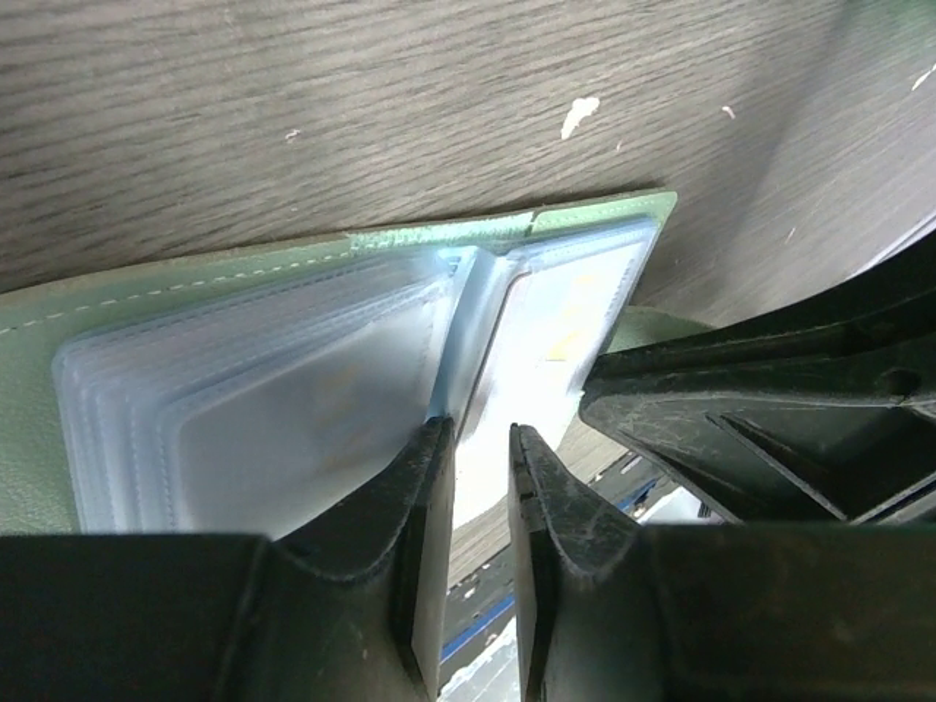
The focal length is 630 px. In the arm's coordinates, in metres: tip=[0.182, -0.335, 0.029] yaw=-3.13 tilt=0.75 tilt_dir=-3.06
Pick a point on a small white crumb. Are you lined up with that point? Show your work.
Small white crumb: pixel (585, 106)
Spot straight below the gripper: (469, 423)
Error right in the image ≈ 0.041 m
Error up in the image ≈ 0.063 m
Image right, in the arm's axes = (cos(yaw), sin(yaw)) = (cos(-3.13), sin(-3.13)) = (-1.000, -0.012)
Image up, in the arm's axes = (-sin(yaw), cos(yaw)) = (0.012, -1.000)
Move = error right × image right + error up × image up = 0.041 × (-1.000, -0.012) + 0.063 × (0.012, -1.000) = (-0.040, -0.063) m
New position = tip + move = (0.182, -0.335) + (-0.040, -0.063) = (0.142, -0.398) m
Length of the move = √((-0.040)² + (-0.063)²) = 0.075 m
Lined up (within 0.02 m)? 0.075 ≥ 0.02, so no
